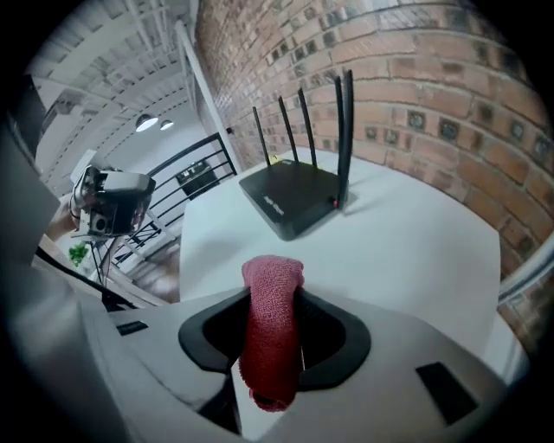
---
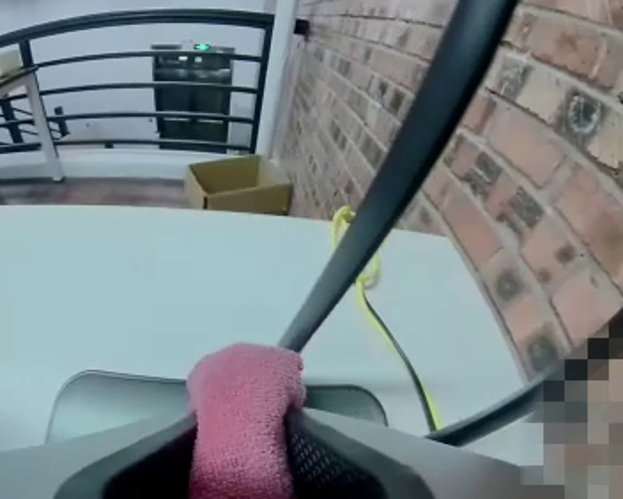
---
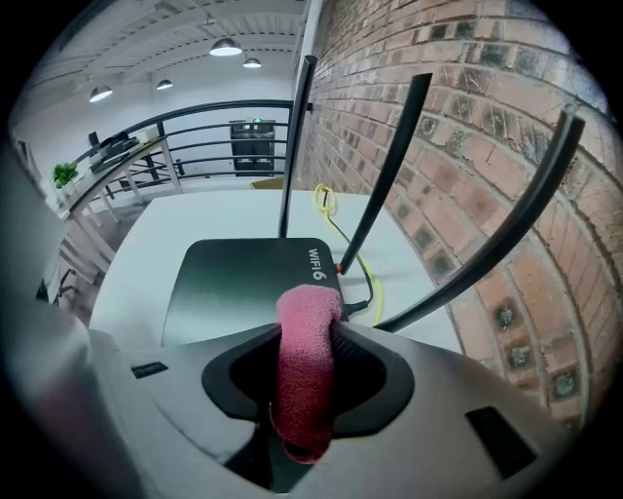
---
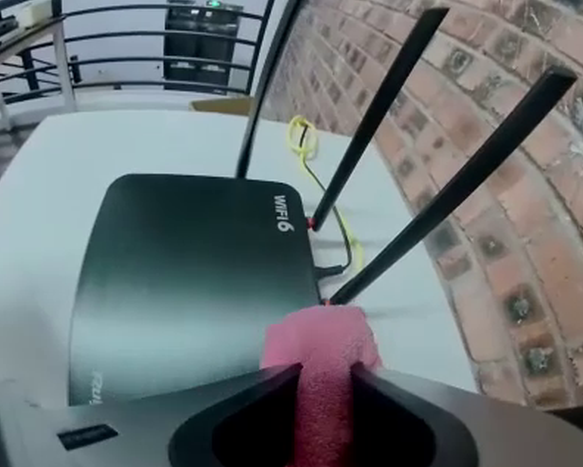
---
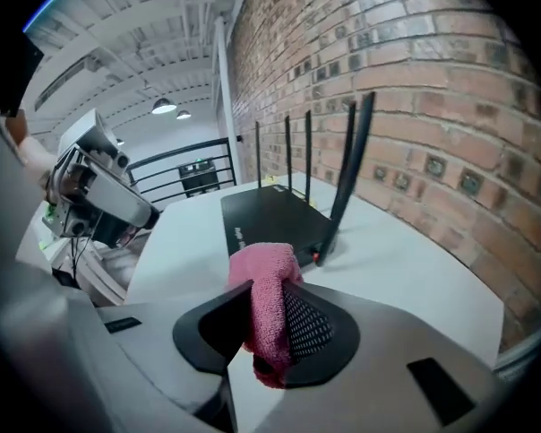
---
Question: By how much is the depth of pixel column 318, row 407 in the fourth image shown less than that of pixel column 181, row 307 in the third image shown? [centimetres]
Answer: 2.7 cm.

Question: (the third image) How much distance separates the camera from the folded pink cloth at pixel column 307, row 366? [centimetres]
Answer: 6.8 cm.

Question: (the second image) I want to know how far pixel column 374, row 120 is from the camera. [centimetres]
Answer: 61.4 cm.

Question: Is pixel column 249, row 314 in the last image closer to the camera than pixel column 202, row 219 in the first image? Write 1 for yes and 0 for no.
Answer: 1

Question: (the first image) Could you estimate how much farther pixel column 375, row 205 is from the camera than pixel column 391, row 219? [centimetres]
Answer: 3.3 cm.

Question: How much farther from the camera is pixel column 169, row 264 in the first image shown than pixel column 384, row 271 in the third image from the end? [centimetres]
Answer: 114.6 cm.

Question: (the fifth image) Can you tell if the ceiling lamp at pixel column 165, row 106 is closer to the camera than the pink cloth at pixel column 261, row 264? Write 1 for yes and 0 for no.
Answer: 0

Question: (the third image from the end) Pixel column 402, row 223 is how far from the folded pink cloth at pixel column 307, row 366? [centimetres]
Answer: 34.8 cm.

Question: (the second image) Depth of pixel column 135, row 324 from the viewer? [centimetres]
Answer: 16.6 cm.

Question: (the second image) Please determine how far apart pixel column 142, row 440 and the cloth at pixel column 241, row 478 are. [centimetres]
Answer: 3.3 cm.

